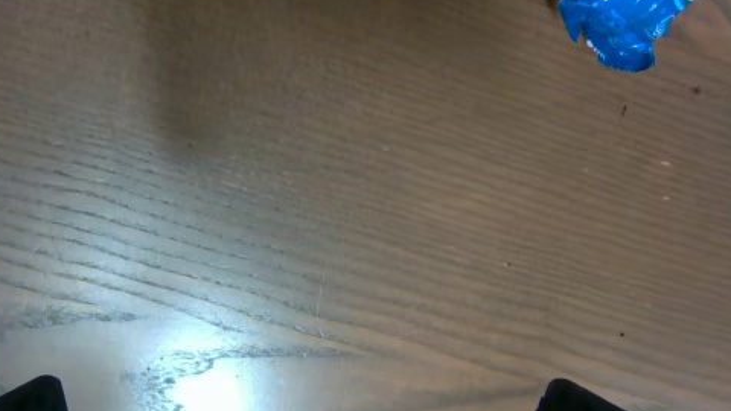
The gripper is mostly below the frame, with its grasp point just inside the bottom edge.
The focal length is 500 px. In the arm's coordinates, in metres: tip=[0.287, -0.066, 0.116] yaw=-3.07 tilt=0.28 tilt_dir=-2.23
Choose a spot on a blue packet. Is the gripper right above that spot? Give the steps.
Blue packet: at (632, 11)
Spot straight below the gripper: (241, 235)
Offset right in the image ≈ 0.147 m
Offset up in the image ≈ 0.093 m
Image right, in the arm's axes = (cos(yaw), sin(yaw)) = (cos(-3.07), sin(-3.07)) = (-0.997, -0.072)
Image up, in the arm's axes = (-sin(yaw), cos(yaw)) = (0.072, -0.997)
Move = offset right × image right + offset up × image up = 0.147 × (-0.997, -0.072) + 0.093 × (0.072, -0.997) = (-0.140, -0.103) m
New position = tip + move = (0.287, -0.066) + (-0.140, -0.103) = (0.147, -0.169) m
Distance to move = √((-0.140)² + (-0.103)²) = 0.174 m
Lined up (within 0.02 m)? 0.174 ≥ 0.02, so no
